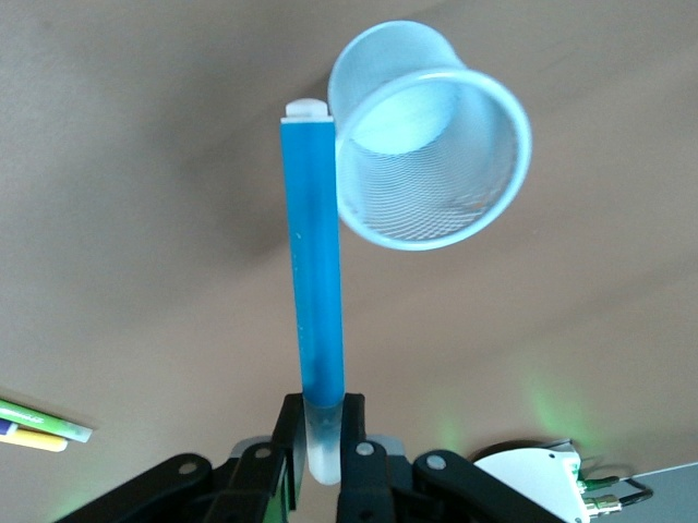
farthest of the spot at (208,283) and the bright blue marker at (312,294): spot at (208,283)
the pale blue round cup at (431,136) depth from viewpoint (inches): 10.7
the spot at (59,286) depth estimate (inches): 13.7
